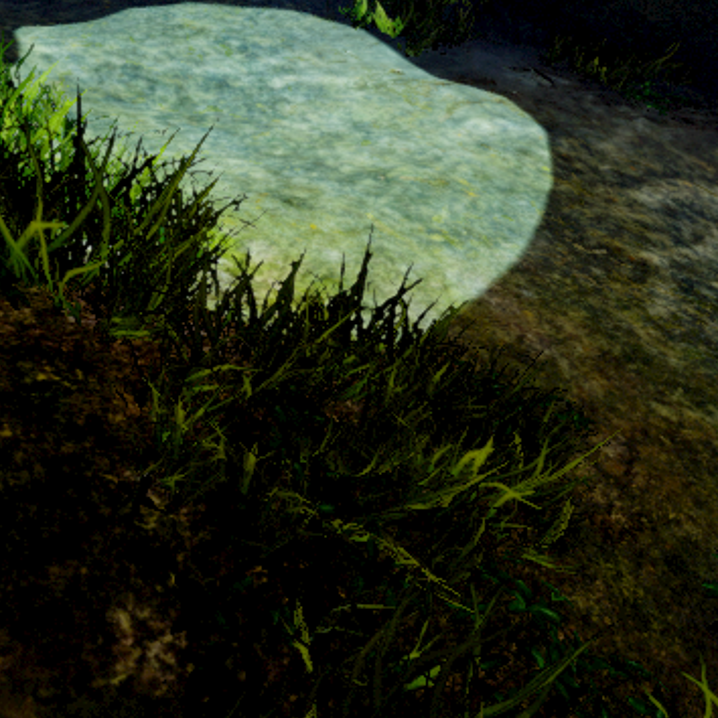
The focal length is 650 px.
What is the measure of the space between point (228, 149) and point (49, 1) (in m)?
3.37

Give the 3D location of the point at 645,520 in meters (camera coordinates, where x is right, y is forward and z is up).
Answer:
(0.92, 2.15, -0.53)

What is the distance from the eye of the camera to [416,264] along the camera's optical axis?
3.05m

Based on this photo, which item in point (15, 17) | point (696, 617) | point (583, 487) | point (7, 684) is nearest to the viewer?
point (7, 684)

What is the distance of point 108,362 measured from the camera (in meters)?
1.52

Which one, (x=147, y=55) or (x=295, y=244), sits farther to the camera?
(x=147, y=55)

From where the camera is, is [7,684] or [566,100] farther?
[566,100]

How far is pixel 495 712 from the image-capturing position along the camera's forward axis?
120 centimetres

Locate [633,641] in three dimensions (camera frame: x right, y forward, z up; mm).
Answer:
(725, 1740, -756)

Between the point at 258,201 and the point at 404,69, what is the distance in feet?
9.94

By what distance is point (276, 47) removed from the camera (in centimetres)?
568

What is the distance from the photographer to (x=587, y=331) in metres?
2.99

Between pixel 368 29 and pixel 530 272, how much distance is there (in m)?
3.85

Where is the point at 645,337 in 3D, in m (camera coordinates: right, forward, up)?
(1.30, 3.10, 0.09)

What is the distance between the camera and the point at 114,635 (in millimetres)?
1048

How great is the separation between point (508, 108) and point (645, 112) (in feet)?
4.26

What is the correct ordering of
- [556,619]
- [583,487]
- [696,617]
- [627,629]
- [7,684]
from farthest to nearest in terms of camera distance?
1. [583,487]
2. [696,617]
3. [627,629]
4. [556,619]
5. [7,684]

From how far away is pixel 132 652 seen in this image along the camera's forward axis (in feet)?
3.43

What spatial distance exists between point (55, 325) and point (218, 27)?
510 centimetres

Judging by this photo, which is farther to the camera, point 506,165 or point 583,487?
point 506,165

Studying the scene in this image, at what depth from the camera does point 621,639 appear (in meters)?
1.73

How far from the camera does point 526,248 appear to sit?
351cm

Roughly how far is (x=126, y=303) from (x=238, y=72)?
14.3 ft
